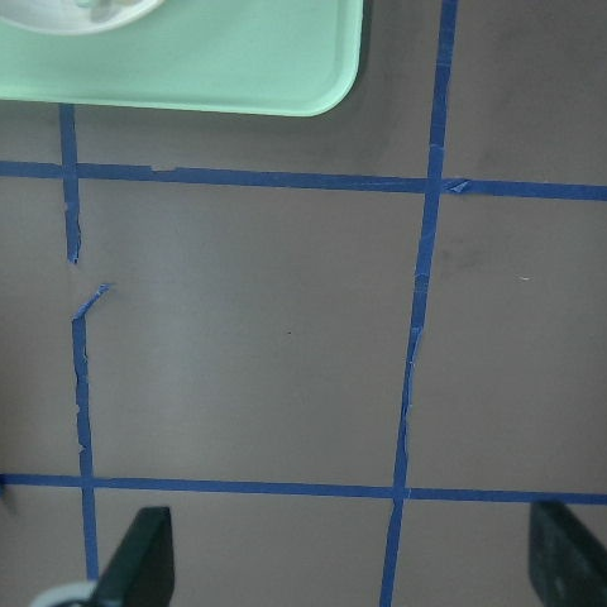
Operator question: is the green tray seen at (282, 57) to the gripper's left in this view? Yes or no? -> Yes
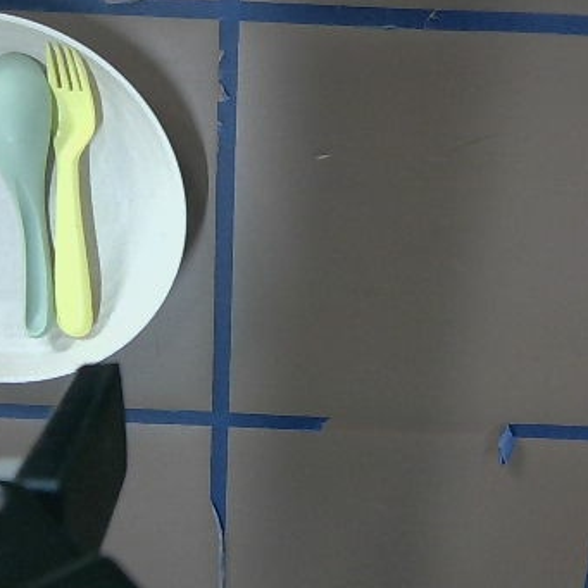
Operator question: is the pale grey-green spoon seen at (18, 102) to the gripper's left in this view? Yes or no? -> Yes
